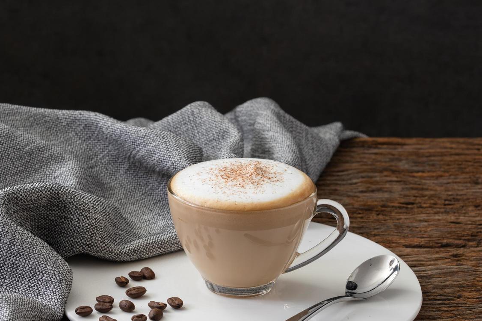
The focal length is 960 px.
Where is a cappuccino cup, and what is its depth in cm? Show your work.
Position in the image: (248, 222)
Endpoints: (170, 212), (346, 232)
Apparent span = √((346 - 170)² + (232 - 212)²) = 177 px
True span ≈ 12.2 cm
Distance = focal length × true span / apparent span = 960 × 12.2 / 177 = 66.2 cm
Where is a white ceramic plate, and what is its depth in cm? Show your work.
Position in the image: (251, 318)
Endpoints: (65, 313), (420, 307)
Apparent span = √((420 - 65)² + (313 - 307)²) = 355 px
True span ≈ 24.0 cm
Distance = focal length × true span / apparent span = 960 × 24.0 / 355 = 64.9 cm
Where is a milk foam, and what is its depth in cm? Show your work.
Position in the image: (242, 184)
Endpoints: (170, 183), (313, 184)
Apparent span = √((313 - 170)² + (184 - 183)²) = 143 px
True span ≈ 9.9 cm
Distance = focal length × true span / apparent span = 960 × 9.9 / 143 = 66.5 cm
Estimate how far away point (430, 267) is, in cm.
73.7
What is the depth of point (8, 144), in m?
0.81
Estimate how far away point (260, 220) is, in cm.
63.8
